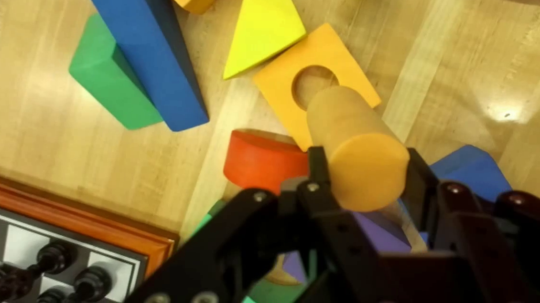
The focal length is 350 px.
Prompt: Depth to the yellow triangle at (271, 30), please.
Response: 25.8 cm or so.

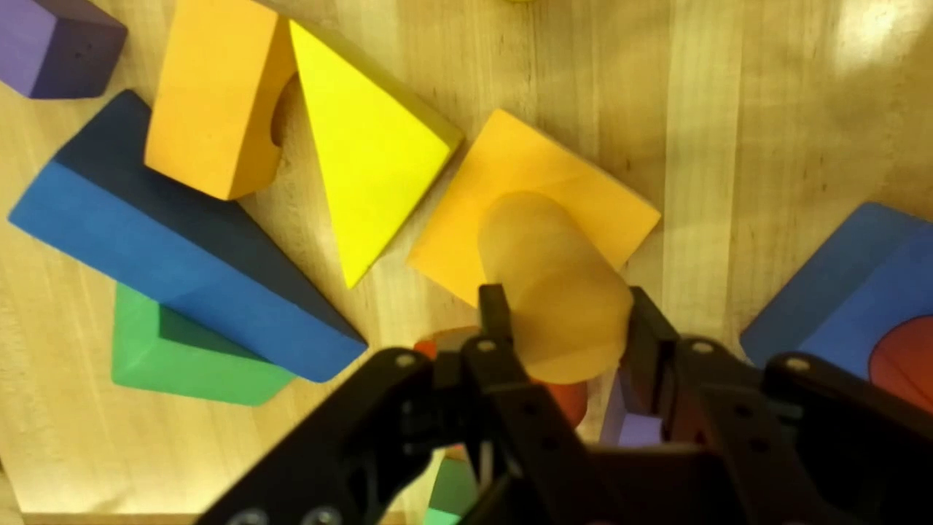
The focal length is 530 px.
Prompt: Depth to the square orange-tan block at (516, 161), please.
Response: 20.7 cm or so.

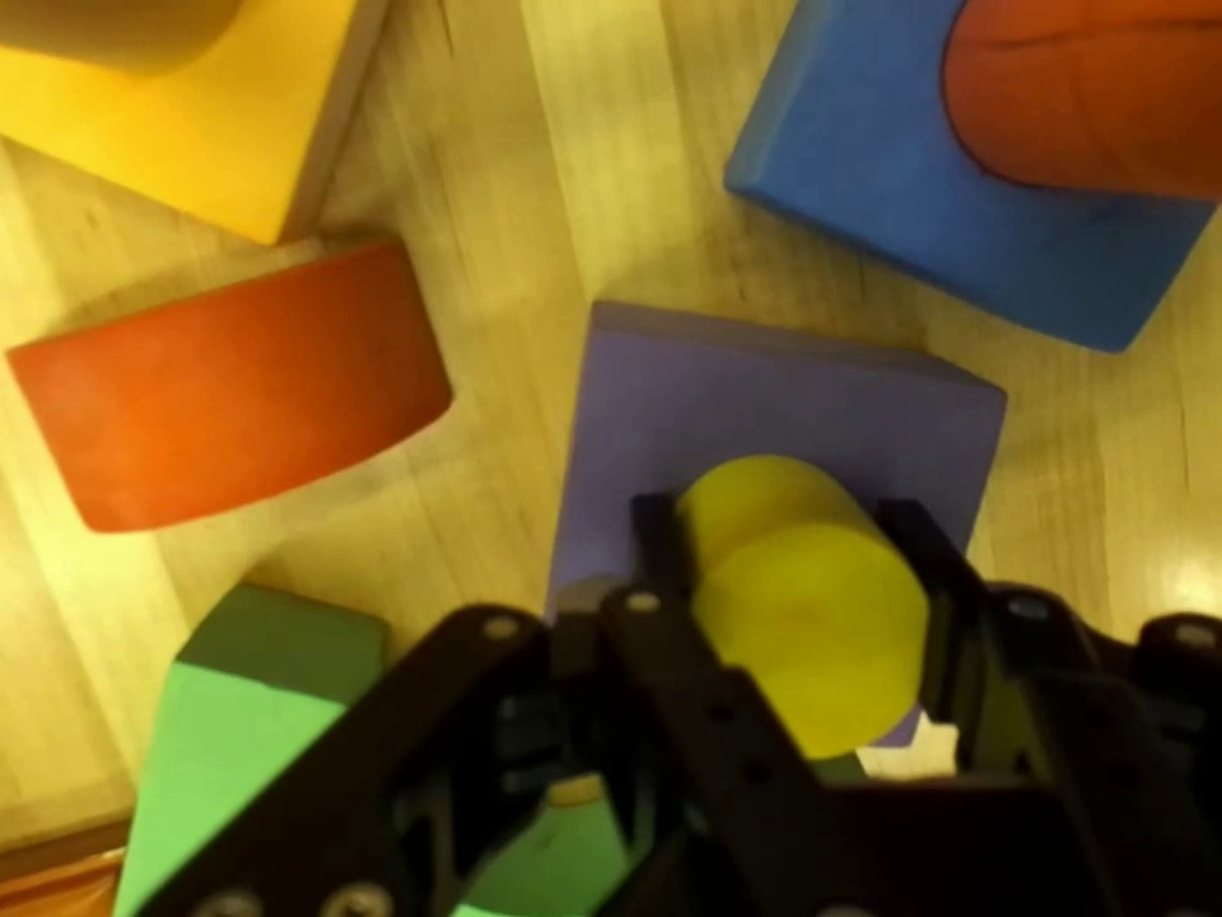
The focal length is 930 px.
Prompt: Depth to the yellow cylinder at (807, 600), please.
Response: 14.2 cm or so.

